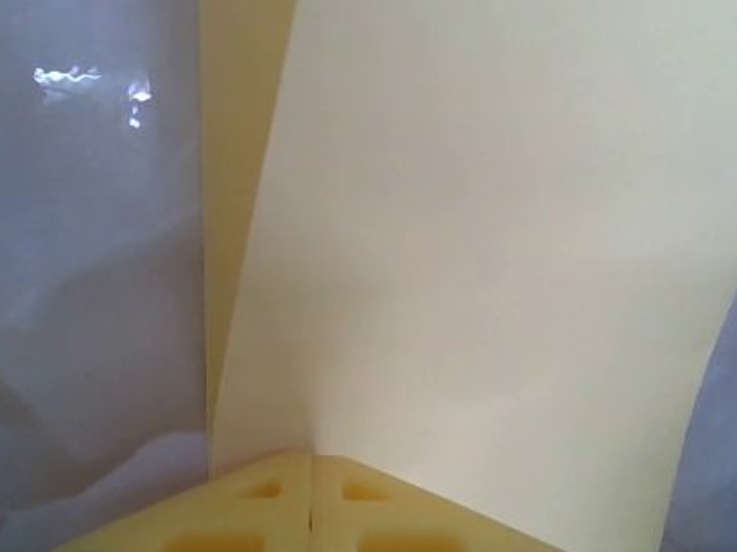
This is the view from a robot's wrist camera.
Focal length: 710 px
Q: Can you tell if the surface at 418,318 is closer to the camera than the surface at 86,269?
A: no
Q: What's the z-distance of the surface at 725,201 from the camera? Roughly is fine. Write numbers in words.
A: fourteen centimetres
Q: How far away from the viewer does the surface at 528,158 sit? Roughly is fine. Write numbers in words.
A: ten centimetres
Q: What's the depth of the surface at 404,228 in this frame? Roughly is fine. Write numbers in words.
A: nine centimetres
Q: How far from the camera would you say the surface at 402,343 is? Roughly is fine. Write numbers in words.
A: ten centimetres
Q: If you stretched a string from the surface at 528,158 straight to the surface at 418,318, how long would it be? Roughly is fine. Write numbers in words.
A: three centimetres
Q: How far is the surface at 366,312 from me, looking through this camera? Roughly is fine. Write numbers in words.
A: nine centimetres
